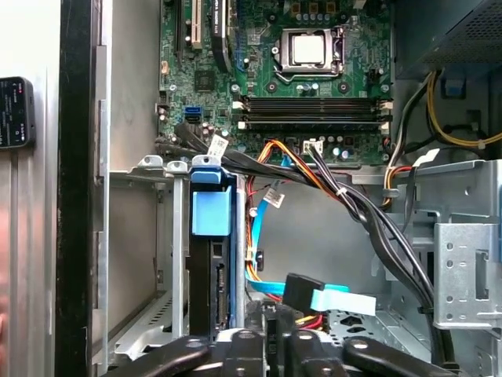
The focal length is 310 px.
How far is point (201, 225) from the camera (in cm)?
18.6
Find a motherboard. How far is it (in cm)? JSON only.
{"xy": [256, 71], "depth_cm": 32.7}
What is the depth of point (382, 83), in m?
0.323
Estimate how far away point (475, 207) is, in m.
0.194
